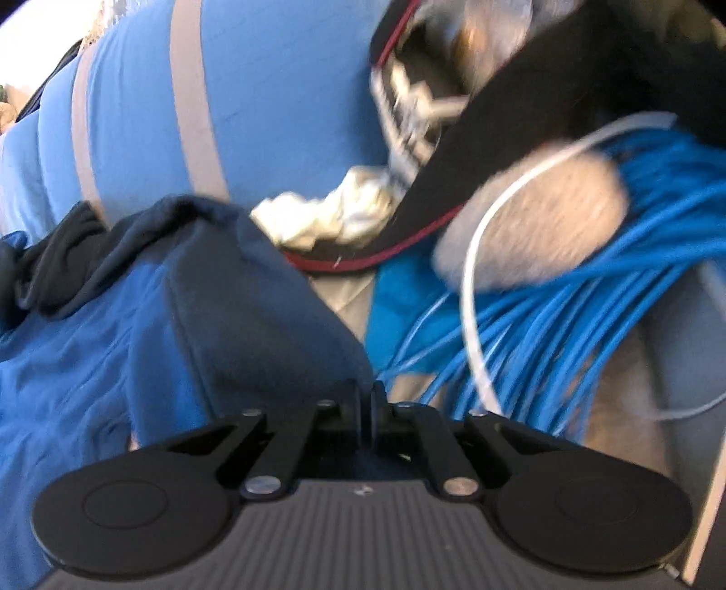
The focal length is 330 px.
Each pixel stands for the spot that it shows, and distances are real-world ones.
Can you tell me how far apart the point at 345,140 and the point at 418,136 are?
91mm

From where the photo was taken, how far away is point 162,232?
10.90 inches

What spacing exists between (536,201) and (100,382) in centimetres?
33.0

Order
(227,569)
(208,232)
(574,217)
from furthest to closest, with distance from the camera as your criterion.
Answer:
(208,232) → (574,217) → (227,569)

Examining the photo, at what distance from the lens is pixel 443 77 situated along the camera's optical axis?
0.201m

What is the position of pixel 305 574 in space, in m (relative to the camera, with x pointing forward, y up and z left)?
(0.038, -0.039, 0.008)

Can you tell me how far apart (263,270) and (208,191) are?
0.503ft

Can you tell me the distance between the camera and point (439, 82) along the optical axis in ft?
0.666

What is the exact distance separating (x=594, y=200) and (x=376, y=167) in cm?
20.6

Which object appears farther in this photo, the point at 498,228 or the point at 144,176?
the point at 144,176

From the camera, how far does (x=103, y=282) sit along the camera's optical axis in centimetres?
28.8

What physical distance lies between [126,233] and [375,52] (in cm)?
28.6

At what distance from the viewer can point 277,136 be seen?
27.9 centimetres

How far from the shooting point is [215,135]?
0.915 feet

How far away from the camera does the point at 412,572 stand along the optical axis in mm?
38

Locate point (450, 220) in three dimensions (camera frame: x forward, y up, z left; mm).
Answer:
(197, 54, -55)

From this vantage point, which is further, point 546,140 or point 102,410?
point 102,410

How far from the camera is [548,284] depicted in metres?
0.149

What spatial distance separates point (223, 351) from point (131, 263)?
0.214 meters

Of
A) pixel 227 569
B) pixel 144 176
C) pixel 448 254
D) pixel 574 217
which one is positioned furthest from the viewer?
pixel 144 176

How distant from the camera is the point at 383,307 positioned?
252 millimetres

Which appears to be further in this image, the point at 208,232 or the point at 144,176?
the point at 144,176

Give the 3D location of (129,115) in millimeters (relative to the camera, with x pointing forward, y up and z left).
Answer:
(268, 220, 261)
